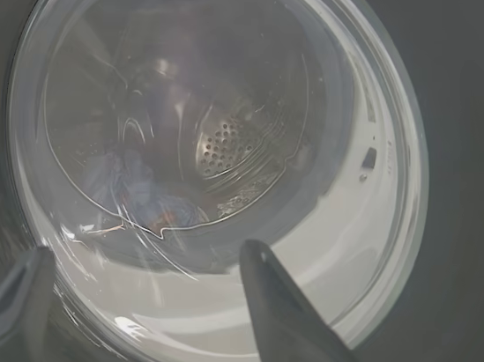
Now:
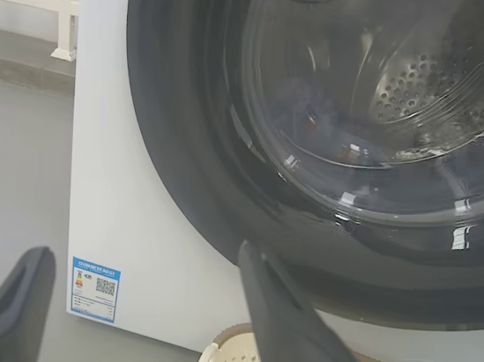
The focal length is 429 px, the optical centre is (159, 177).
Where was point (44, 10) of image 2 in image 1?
out of view
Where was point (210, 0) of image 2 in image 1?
out of view
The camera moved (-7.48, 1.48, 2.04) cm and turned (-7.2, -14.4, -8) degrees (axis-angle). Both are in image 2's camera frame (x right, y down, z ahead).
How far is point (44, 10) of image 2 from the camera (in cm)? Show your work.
Same point in image 1: out of view, so can't triangulate
Depth: about 112.2 cm
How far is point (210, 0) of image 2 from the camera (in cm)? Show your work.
Same point in image 1: out of view, so can't triangulate
Depth: about 33.9 cm
